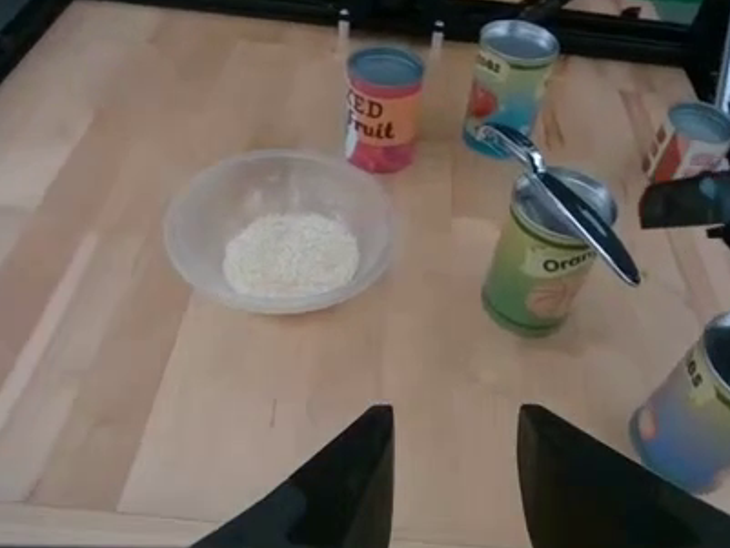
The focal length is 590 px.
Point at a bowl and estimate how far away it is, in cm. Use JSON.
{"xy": [261, 182], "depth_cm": 45.3}
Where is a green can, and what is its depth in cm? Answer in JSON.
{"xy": [541, 264], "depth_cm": 37.2}
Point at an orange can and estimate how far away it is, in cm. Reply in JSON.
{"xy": [698, 133], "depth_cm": 51.4}
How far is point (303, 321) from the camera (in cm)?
41.7
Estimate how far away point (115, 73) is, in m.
0.586
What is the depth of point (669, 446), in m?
0.345
